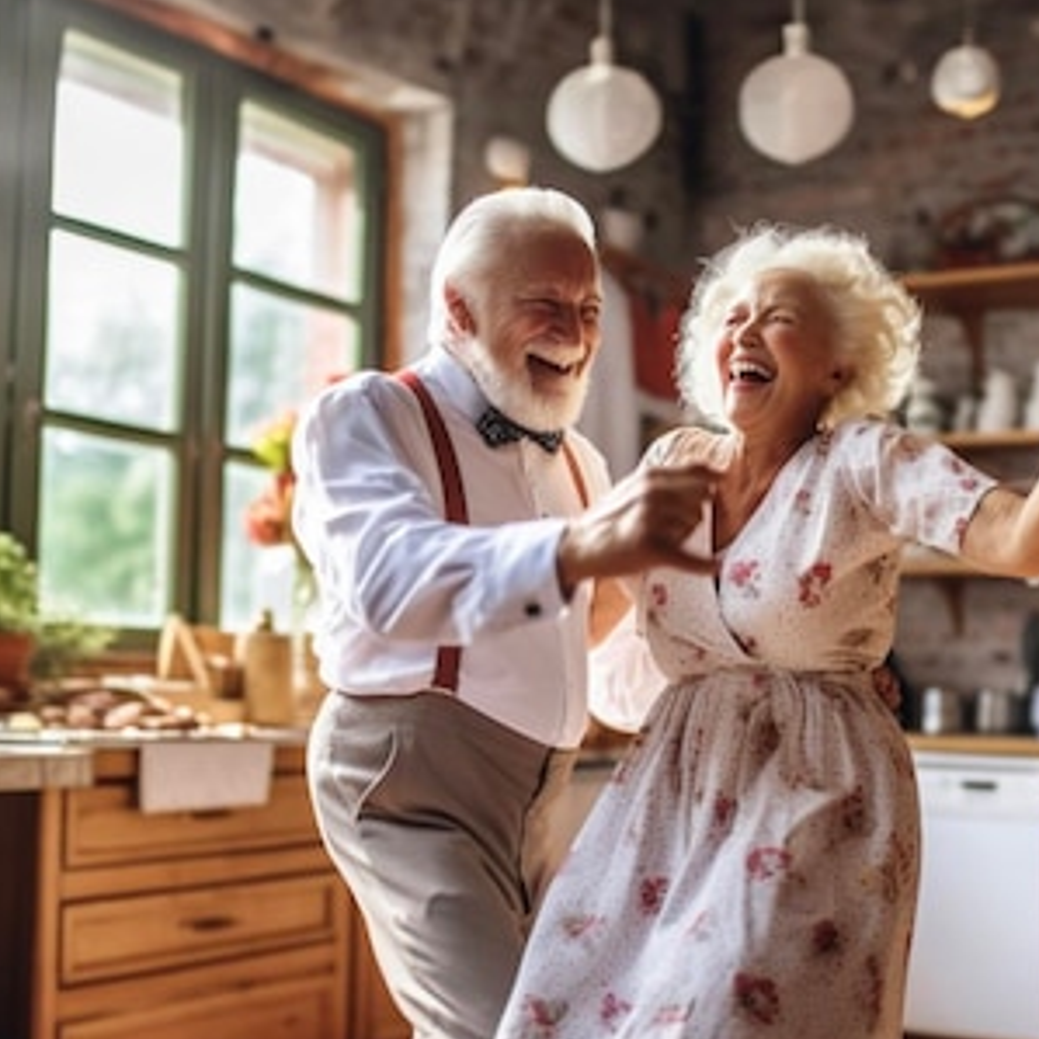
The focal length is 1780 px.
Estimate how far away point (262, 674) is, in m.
4.137
